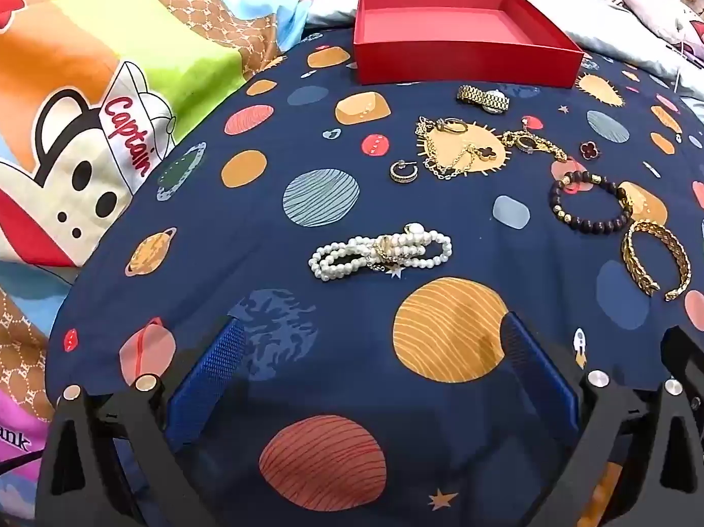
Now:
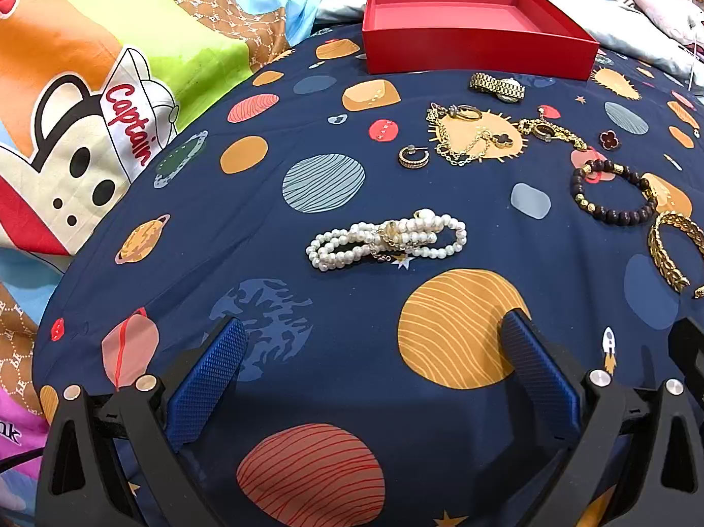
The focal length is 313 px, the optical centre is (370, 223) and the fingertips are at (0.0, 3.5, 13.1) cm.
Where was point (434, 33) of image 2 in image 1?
[422, 45]
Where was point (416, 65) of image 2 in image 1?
[405, 76]
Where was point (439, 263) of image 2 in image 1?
[428, 272]
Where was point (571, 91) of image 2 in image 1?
[554, 100]
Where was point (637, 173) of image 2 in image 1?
[614, 183]
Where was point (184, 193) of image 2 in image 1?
[188, 206]
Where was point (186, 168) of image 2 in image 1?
[188, 181]
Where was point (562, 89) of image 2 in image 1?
[546, 98]
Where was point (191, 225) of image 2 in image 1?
[199, 238]
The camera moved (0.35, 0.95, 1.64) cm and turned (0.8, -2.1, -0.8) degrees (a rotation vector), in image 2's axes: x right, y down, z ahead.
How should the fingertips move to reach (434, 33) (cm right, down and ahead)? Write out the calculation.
Match in image 1: (422, 45)
Lens distortion: too large to triangulate
Depth ≈ 23.2 cm
Right of the camera ≈ 5.6 cm
Down from the camera ≈ -16.6 cm
Offset = (right, down, depth) - fingertips = (5.6, -16.6, 23.2) - (0.0, 3.5, 13.1) = (5.6, -20.1, 10.1) cm
Would closing now pinch that exact spot? no
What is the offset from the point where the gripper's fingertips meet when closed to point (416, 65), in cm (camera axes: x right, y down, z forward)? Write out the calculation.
Match in image 1: (405, 76)
Lens distortion: too large to triangulate
Depth ≈ 26.2 cm
Right of the camera ≈ 4.3 cm
Down from the camera ≈ -14.8 cm
Offset = (right, down, depth) - fingertips = (4.3, -14.8, 26.2) - (0.0, 3.5, 13.1) = (4.3, -18.3, 13.1) cm
Would closing now pinch that exact spot? no
